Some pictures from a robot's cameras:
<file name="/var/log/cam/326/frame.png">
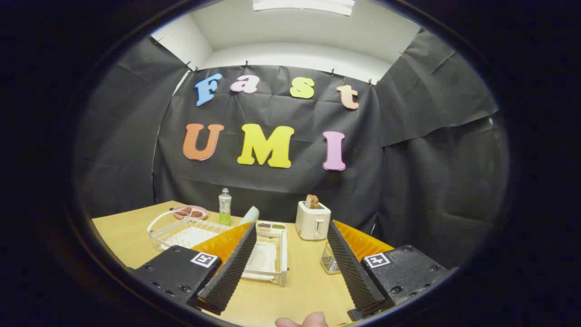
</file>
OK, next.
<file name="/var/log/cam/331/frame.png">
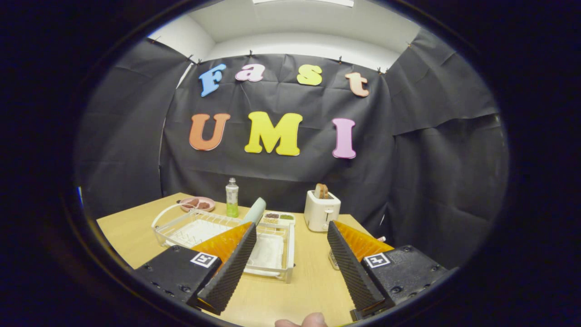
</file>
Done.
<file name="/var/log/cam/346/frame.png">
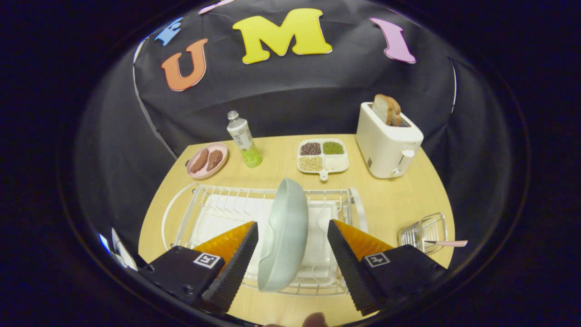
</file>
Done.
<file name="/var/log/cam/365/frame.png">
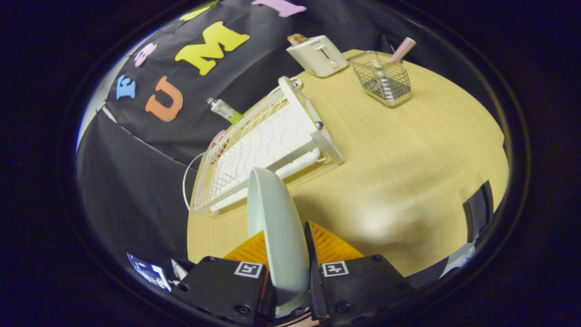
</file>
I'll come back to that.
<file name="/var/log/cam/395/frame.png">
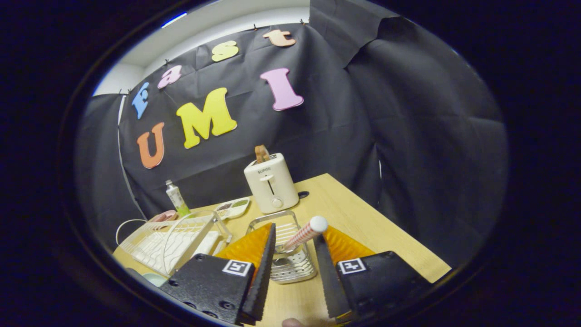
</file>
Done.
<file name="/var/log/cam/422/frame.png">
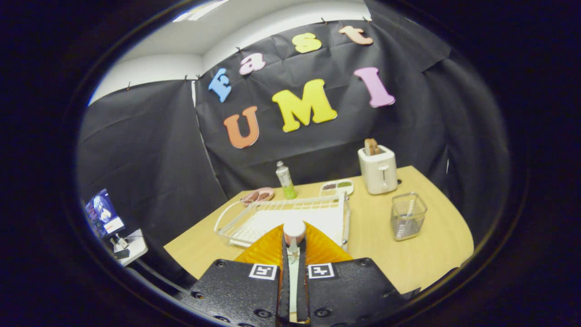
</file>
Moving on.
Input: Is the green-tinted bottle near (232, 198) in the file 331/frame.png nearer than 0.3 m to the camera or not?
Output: no
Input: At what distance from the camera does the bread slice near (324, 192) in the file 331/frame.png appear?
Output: 0.612 m
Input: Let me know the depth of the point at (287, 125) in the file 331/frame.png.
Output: 0.840 m
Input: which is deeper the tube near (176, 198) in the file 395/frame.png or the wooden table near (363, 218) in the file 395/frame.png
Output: the tube
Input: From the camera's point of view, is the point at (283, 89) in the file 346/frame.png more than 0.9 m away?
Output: no
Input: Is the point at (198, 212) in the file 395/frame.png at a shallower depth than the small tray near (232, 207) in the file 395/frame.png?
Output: no
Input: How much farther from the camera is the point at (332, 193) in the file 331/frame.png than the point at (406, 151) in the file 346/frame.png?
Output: 0.616 m
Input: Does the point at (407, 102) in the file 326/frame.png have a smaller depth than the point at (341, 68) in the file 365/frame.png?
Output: no
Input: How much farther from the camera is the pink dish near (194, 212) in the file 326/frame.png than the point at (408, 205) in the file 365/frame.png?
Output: 0.514 m
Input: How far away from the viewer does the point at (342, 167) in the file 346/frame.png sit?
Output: 0.424 m
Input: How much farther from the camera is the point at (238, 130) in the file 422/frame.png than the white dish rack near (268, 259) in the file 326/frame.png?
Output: 0.557 m
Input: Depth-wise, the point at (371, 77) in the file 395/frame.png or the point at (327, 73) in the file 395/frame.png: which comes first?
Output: the point at (371, 77) in the file 395/frame.png
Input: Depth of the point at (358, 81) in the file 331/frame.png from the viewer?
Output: 0.815 m
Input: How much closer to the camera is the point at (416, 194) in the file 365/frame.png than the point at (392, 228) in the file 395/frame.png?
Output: 0.080 m
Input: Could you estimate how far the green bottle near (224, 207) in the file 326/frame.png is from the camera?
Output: 0.599 m
